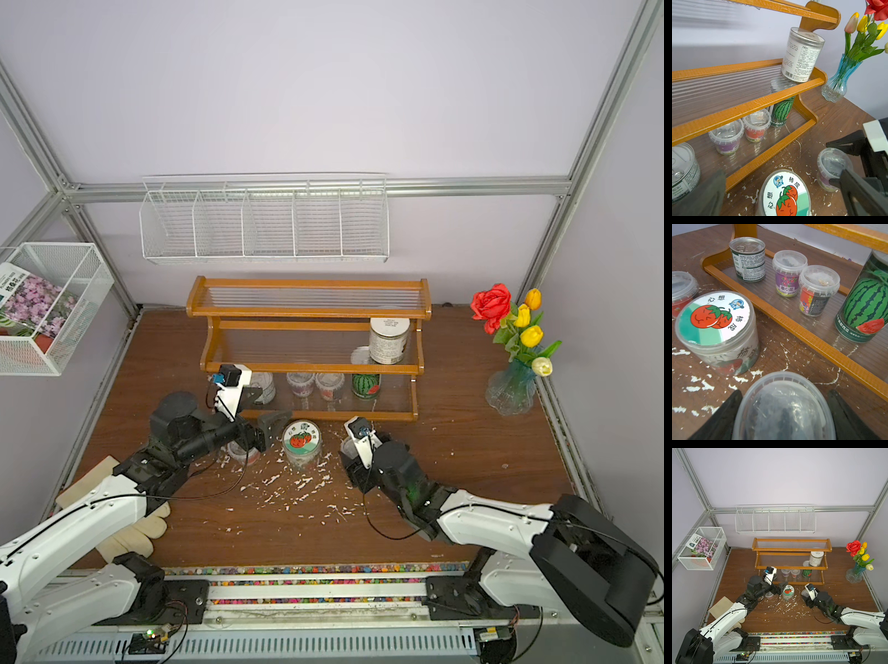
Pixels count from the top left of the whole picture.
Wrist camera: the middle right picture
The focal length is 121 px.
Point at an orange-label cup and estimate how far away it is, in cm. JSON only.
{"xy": [816, 293], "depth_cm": 19.5}
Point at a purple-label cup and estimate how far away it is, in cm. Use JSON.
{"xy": [789, 274], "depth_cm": 22.4}
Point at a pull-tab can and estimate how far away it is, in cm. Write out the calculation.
Pixel: (747, 260)
Edges: (733, 260), (764, 259)
Size in pixels = √((764 - 733)² + (260 - 259)²) = 31 px
Real size ≈ 6.6 cm
Depth = focal length × real size / size in pixels = 121 × 6.6 / 31 = 25.8 cm
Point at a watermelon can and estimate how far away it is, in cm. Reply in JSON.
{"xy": [871, 308], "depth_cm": 16.3}
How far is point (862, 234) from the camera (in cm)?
11.5
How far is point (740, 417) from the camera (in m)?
0.071
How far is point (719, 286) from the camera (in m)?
0.299
